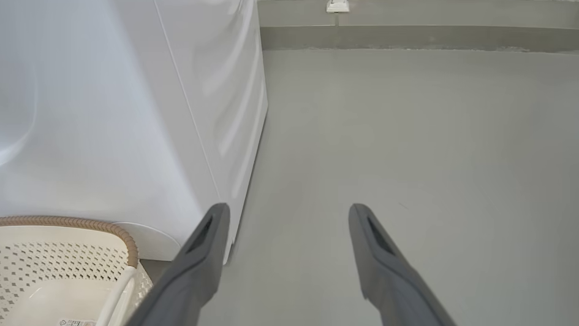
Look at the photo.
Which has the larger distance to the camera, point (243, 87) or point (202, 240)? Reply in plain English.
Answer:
Of point (243, 87) and point (202, 240), the camera is farther from point (243, 87).
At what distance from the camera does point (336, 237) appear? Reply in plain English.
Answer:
In camera coordinates, point (336, 237) has a depth of 53.0 cm.
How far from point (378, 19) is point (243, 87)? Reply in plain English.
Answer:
The distance of point (243, 87) from point (378, 19) is about 70.0 cm.
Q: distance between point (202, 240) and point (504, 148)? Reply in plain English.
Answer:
The real-world distance between point (202, 240) and point (504, 148) is approximately 76.7 cm.
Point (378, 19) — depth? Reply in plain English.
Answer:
The image puts point (378, 19) at a depth of 102.8 cm.
